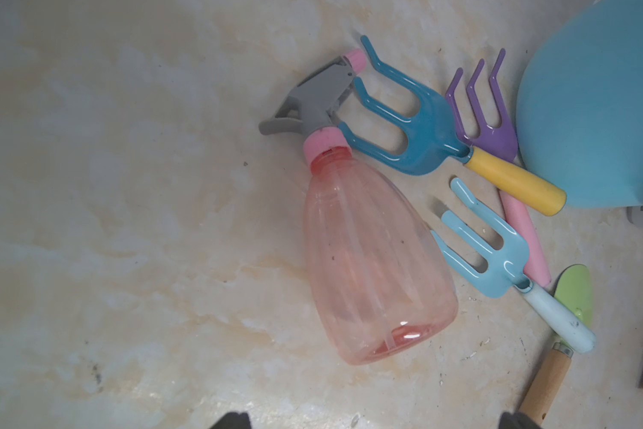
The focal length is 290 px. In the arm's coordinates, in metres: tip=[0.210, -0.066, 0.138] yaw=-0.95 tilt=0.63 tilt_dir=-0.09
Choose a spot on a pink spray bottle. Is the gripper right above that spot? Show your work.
Pink spray bottle: pixel (383, 291)
Spot straight below the gripper: (291, 329)
Gap right in the image ~ 0.033 m
Gap up in the image ~ 0.032 m
Image right, in the arm's axes = (cos(yaw), sin(yaw)) = (cos(-0.95), sin(-0.95)) = (0.582, -0.813)
Image up, in the arm's axes = (-sin(yaw), cos(yaw)) = (0.813, 0.582)
Move = gap right * image right + gap up * image up = 0.033 * (0.582, -0.813) + 0.032 * (0.813, 0.582) = (0.045, -0.008) m
Goal = tip + move = (0.210, -0.066) + (0.045, -0.008) = (0.255, -0.074) m
Length of the move = sqrt(0.045**2 + (-0.008)**2) = 0.046 m
Lined up (within 0.02 m)? 0.046 >= 0.02, so no
